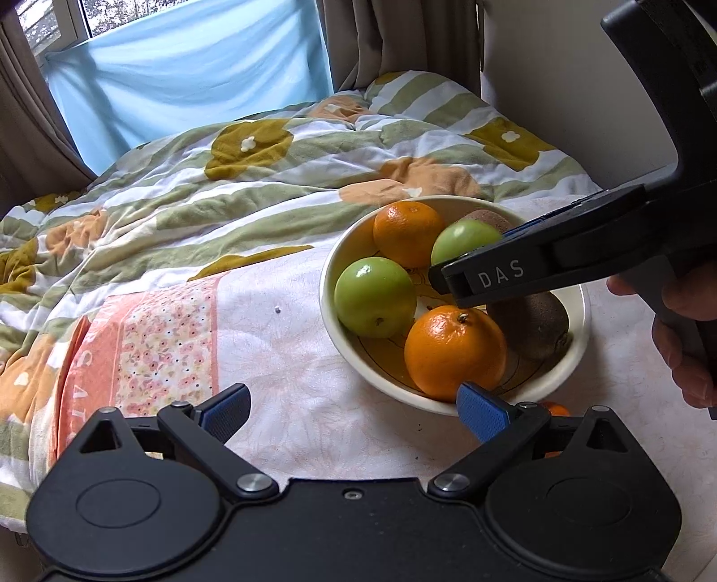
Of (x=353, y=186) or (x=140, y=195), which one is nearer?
(x=353, y=186)

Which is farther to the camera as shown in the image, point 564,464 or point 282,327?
point 282,327

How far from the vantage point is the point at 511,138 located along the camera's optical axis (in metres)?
0.72

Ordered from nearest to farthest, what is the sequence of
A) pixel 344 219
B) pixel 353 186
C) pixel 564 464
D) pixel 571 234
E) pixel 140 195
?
pixel 564 464 < pixel 571 234 < pixel 344 219 < pixel 353 186 < pixel 140 195

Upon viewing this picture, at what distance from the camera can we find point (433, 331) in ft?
0.60

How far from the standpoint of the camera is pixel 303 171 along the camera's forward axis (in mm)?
709

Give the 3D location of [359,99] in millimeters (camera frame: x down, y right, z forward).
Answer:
(-736, 18, 1001)

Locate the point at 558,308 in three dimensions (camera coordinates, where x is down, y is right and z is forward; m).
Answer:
(-0.001, 0.137, 0.195)

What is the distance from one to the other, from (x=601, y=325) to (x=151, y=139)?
5.246 feet

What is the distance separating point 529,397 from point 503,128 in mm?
859

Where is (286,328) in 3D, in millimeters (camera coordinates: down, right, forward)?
(15, -53, 261)

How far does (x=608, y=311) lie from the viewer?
233 millimetres

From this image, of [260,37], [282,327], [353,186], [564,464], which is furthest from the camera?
[260,37]

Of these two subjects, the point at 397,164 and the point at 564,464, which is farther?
the point at 397,164

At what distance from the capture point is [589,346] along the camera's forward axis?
0.22 meters

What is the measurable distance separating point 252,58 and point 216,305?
50.84 inches

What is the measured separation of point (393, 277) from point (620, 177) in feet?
3.08

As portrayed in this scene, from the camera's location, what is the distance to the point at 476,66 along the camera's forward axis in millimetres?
1028

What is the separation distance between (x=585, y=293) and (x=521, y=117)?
1143 mm

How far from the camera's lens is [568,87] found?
700mm

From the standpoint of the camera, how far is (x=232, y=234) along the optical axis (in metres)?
0.63

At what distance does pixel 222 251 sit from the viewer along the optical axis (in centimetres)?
61.7

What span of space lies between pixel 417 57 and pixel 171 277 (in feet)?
3.62
